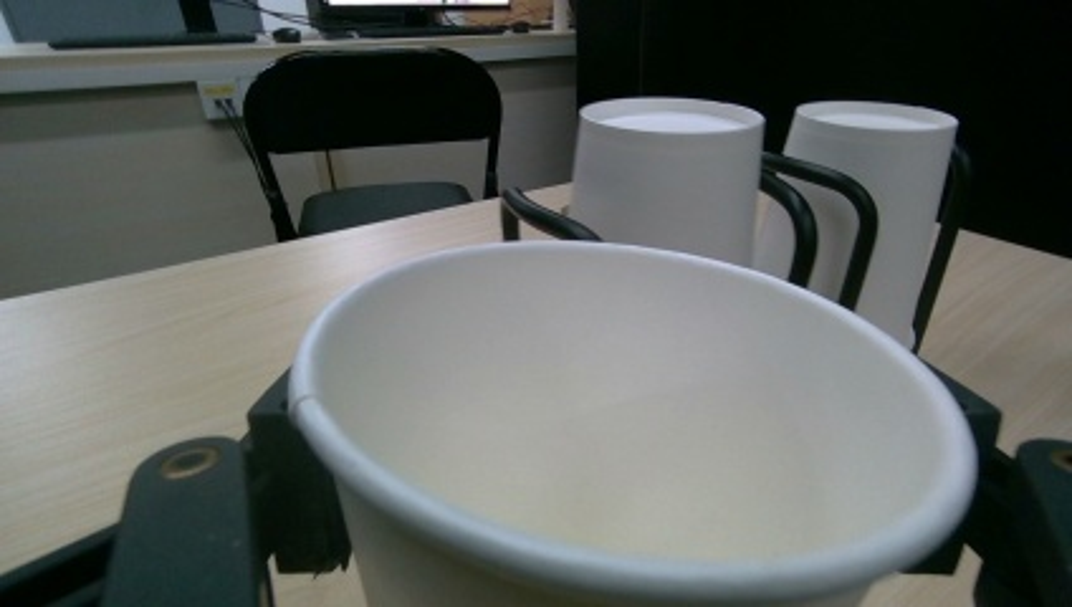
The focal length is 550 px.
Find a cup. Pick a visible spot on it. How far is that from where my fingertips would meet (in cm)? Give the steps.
Where the fingertips would meet: pixel (583, 340), depth ~ 11.4 cm
Cup: pixel (633, 431), depth ~ 10.4 cm
Ahead = object depth - fingertip depth = 10.4 - 11.4 = -1.0 cm
Right of the fingertips ~ 0.9 cm
Down from the fingertips ~ 1.7 cm
Straight-line distance = sqrt(ahead**2 + right**2 + down**2) = sqrt((-1.0)**2 + 0.9**2 + 1.7**2) = 2.2 cm
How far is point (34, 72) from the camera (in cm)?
111.4
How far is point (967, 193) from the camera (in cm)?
21.9
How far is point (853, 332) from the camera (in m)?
0.081
